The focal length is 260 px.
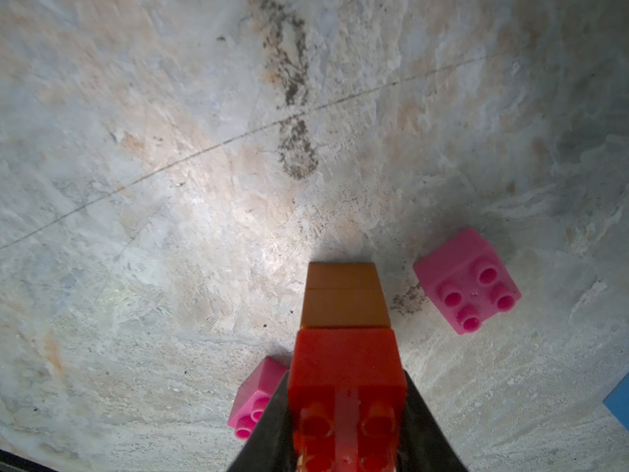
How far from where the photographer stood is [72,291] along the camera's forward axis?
13.7 cm

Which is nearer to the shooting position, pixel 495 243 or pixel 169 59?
pixel 169 59

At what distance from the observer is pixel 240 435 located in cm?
14.1

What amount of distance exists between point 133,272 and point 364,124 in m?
0.120

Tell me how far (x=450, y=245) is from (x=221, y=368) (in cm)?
13.6

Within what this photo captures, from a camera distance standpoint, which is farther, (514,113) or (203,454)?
(203,454)

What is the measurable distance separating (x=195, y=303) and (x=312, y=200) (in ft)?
0.252

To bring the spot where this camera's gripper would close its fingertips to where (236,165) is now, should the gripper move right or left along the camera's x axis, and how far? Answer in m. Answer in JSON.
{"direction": "left", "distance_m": 0.041}

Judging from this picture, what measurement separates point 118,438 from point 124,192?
15.8 cm

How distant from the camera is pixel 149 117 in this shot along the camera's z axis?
0.102m

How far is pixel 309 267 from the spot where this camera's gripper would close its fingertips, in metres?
0.047

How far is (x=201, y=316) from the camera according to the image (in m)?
0.141

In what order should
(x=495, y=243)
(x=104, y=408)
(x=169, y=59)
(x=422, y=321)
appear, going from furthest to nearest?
1. (x=104, y=408)
2. (x=422, y=321)
3. (x=495, y=243)
4. (x=169, y=59)

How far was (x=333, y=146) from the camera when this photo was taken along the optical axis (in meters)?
0.103

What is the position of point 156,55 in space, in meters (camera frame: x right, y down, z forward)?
(-0.052, -0.056, 0.094)

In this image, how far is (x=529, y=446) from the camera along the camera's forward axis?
179 millimetres

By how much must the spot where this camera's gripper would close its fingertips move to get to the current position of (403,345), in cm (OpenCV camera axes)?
(3.9, 0.8, 4.9)

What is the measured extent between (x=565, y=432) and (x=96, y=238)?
306 mm

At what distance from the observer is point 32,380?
16.2cm

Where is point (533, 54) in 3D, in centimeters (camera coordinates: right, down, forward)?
(7.9, -6.1, 8.6)

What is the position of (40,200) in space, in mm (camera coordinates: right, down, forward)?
(-109, -13, 119)

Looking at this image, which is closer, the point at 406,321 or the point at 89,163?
the point at 89,163

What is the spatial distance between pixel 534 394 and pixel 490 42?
0.191 metres

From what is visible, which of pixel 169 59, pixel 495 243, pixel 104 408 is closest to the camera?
pixel 169 59

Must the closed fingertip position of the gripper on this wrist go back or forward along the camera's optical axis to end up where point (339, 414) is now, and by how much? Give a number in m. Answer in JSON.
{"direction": "back", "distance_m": 0.022}

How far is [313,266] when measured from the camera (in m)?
0.122

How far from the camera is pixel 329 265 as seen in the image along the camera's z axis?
0.402 feet
